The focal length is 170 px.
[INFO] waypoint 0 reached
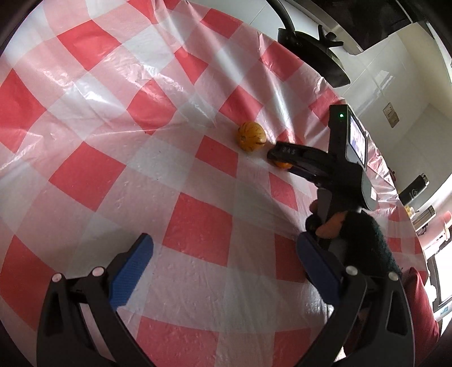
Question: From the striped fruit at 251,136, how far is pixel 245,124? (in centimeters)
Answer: 2.3 cm

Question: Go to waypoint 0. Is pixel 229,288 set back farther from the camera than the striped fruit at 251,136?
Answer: no

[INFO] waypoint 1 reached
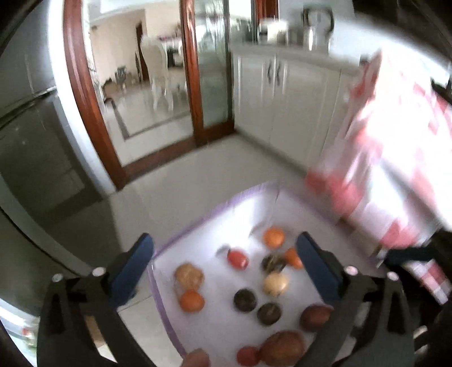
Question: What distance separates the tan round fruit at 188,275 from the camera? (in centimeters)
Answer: Depth: 24.0 cm.

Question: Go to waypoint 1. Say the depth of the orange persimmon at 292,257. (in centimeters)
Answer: 26.6 cm from the camera.

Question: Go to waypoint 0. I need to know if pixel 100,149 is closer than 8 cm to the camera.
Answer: no

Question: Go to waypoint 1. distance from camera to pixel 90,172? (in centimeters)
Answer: Estimated at 89.7 cm.

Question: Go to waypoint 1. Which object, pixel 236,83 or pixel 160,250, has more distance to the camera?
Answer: The more distant is pixel 236,83.

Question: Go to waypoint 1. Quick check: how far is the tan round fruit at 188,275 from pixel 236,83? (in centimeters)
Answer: Somewhere around 127.4 cm.

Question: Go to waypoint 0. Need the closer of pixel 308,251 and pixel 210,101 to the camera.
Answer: Closer: pixel 308,251

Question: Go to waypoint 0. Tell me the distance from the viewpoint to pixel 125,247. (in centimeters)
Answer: I'd estimate 10.1 cm.

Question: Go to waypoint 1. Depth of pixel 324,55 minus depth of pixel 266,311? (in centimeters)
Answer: 31.3 cm behind.

